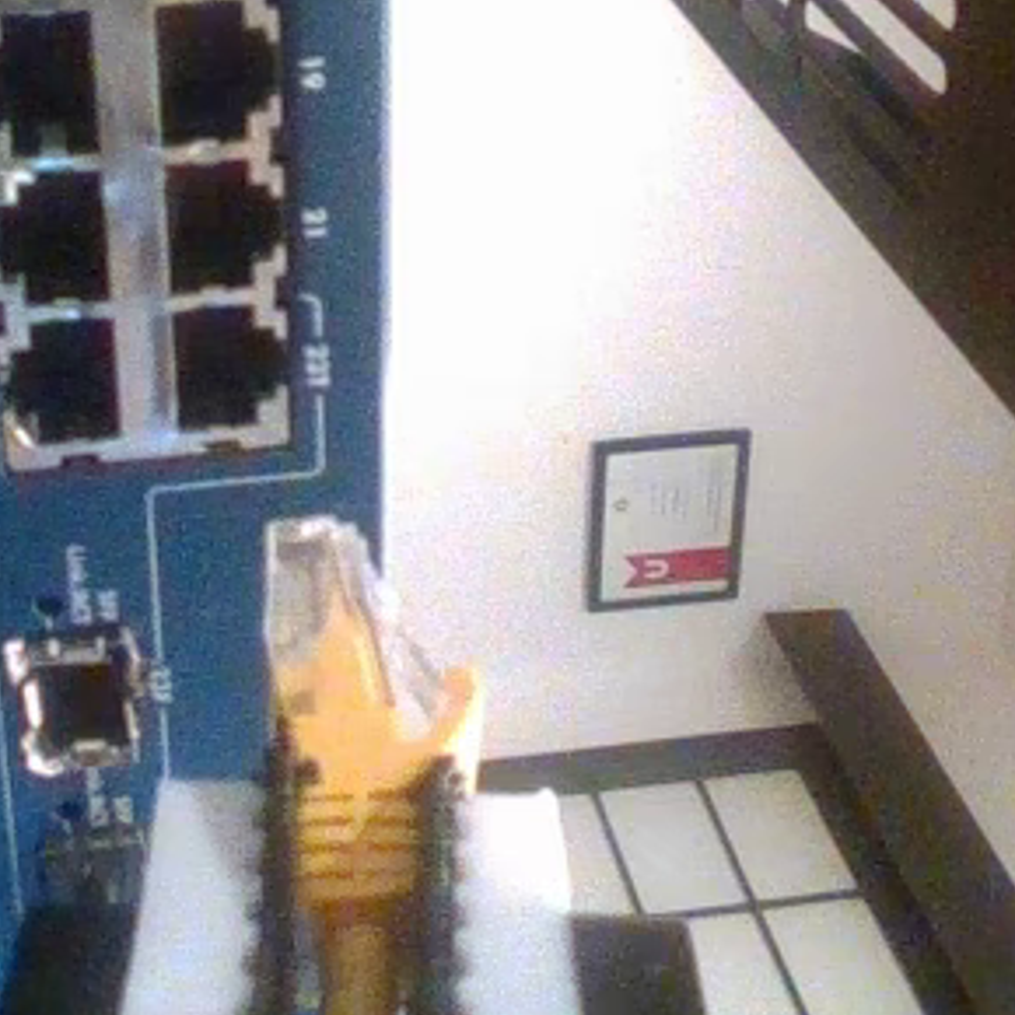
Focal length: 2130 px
### Suppose a straight sweep across the picture passes the framed notice and then the single small square port. Does it end on the left or right side?
left

### To slide the framed notice toward the single small square port, which way do I push it, right or left, from the camera's view?
left

### Would the single small square port take up less of the picture if it were relocated to the framed notice's position?
yes

